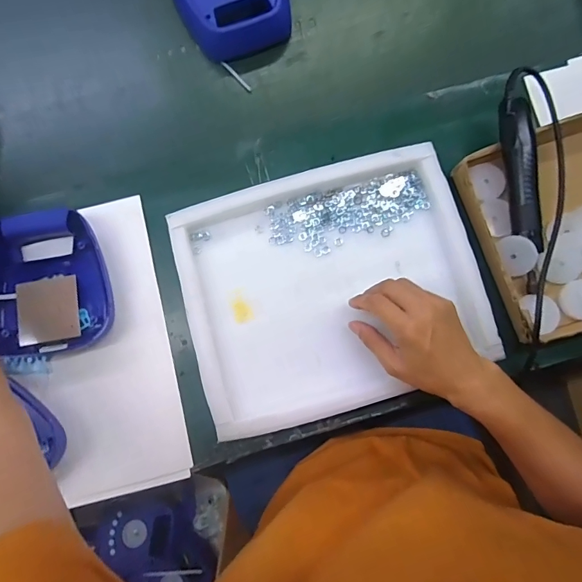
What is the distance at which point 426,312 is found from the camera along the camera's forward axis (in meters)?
0.420

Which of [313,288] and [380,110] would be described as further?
[380,110]

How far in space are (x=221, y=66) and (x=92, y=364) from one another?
458 millimetres

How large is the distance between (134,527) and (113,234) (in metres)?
0.664

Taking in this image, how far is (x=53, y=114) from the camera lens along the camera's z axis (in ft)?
1.953

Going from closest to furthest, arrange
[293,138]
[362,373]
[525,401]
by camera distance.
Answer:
[525,401], [362,373], [293,138]

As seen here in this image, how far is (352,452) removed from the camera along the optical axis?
59.0 centimetres

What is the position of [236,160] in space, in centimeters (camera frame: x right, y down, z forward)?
(-7.7, -18.4, 56.5)

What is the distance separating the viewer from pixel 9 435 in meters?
0.320

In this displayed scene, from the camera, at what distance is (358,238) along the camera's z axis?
523mm

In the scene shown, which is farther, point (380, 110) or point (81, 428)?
point (380, 110)

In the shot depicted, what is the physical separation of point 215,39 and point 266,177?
0.687ft

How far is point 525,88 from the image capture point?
56.7cm

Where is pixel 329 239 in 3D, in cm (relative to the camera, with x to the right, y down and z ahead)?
(5.1, -6.7, 52.3)

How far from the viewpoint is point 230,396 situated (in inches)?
19.16

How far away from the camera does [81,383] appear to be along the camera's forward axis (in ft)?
1.724

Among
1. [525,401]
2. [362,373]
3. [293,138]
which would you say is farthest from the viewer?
[293,138]

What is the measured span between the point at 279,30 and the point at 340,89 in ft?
0.398

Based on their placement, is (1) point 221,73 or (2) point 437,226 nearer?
(2) point 437,226

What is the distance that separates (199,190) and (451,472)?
52.1cm

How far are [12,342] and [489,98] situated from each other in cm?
71.6

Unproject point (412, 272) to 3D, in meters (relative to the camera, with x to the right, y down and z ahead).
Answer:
(0.157, -0.024, 0.516)

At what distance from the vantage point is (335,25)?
0.599 metres
